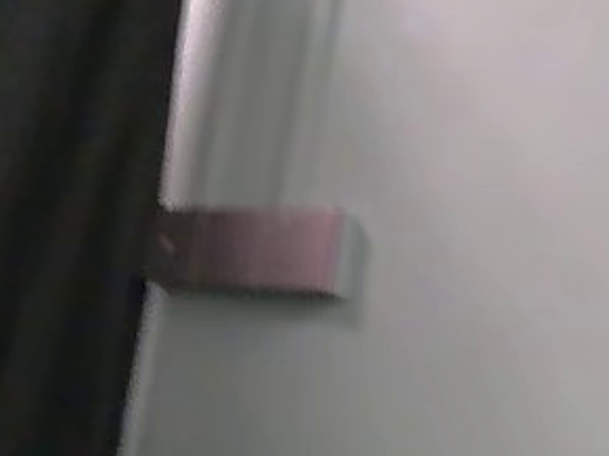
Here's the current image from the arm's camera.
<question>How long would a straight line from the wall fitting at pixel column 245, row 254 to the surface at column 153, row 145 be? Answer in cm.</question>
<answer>22.0</answer>
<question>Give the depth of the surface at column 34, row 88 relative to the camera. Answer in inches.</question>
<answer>37.4</answer>
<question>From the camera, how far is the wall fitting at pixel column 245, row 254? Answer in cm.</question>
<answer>88.2</answer>
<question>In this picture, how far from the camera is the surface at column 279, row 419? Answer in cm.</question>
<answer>86.5</answer>
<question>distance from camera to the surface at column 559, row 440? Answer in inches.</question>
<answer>27.1</answer>
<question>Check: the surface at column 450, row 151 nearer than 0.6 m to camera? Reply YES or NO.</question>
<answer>NO</answer>
